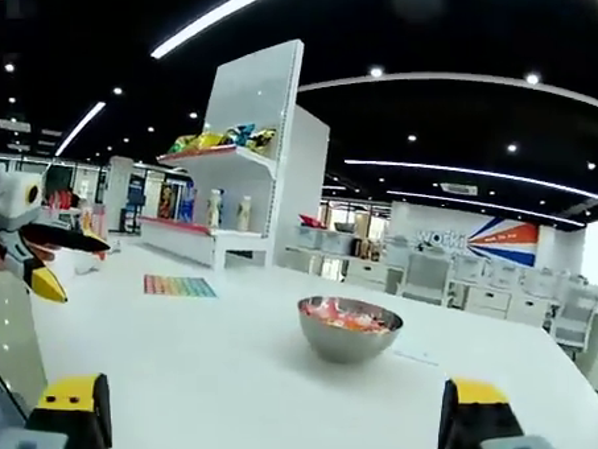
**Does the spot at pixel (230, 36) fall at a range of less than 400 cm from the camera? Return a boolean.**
true

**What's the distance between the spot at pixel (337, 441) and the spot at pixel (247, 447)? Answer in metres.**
~0.103 m

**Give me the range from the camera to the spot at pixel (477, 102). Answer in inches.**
~107.9 in

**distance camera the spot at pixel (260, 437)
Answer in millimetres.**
~235 mm

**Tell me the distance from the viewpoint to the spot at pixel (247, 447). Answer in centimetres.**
~21.7 cm

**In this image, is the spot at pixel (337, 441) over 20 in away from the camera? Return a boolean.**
false

